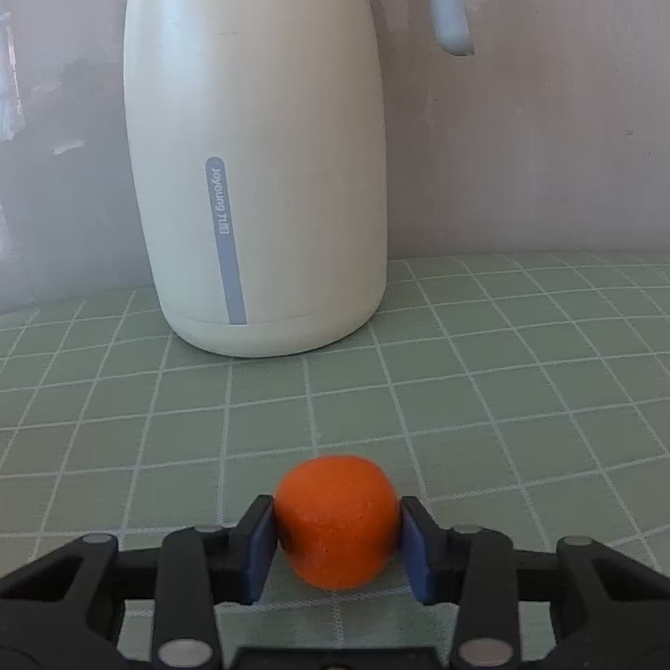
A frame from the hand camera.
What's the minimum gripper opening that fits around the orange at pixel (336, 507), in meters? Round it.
Best guess: 0.03 m.
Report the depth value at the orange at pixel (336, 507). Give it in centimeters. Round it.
I'd estimate 12 cm.
